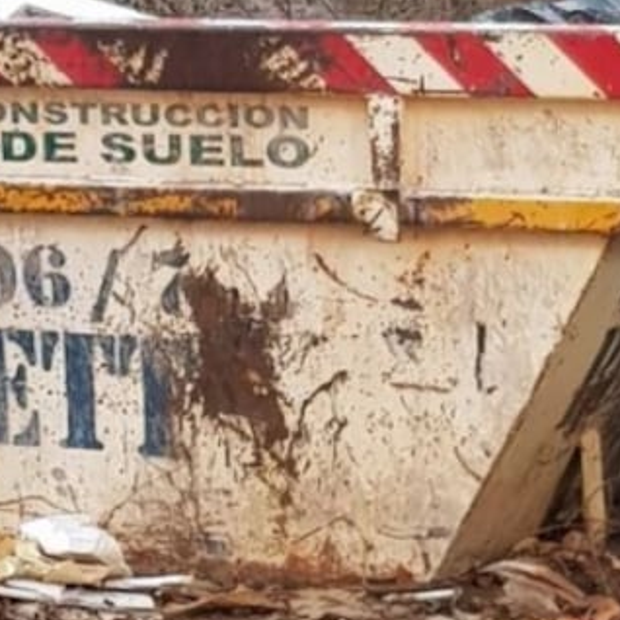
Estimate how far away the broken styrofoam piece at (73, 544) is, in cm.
555.9
